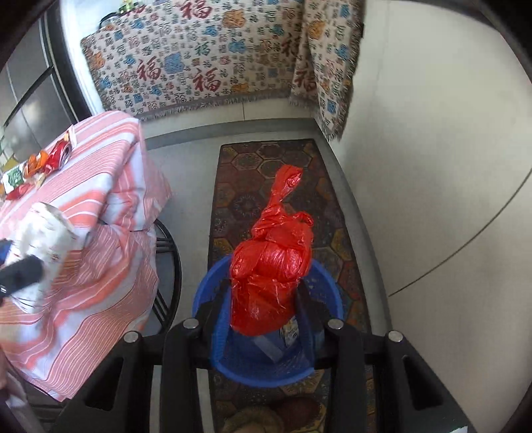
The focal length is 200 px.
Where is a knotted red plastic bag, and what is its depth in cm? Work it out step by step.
Pixel: (268, 265)
Edges: (243, 241), (310, 264)
Apparent size = sqrt((310 - 243)^2 + (264 - 241)^2) = 71 px
Actual size: about 4.0 cm
Depth = focal length * actual size / apparent size = 200 * 4.0 / 71 = 11.3 cm
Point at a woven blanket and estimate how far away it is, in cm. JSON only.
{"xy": [261, 57], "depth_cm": 55.9}
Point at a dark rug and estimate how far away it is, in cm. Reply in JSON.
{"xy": [248, 167], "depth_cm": 77.4}
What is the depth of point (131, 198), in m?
0.305
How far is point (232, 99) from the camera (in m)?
0.711
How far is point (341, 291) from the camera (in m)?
0.521
